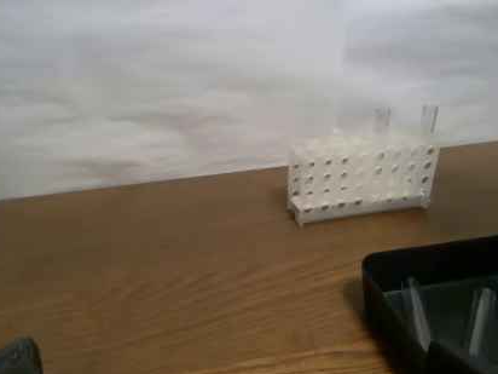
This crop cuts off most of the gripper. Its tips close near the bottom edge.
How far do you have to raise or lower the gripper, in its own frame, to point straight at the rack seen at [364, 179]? Down 96 millimetres.
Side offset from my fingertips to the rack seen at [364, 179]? Right 140 millimetres.
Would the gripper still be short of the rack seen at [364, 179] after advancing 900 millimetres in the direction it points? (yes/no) No.
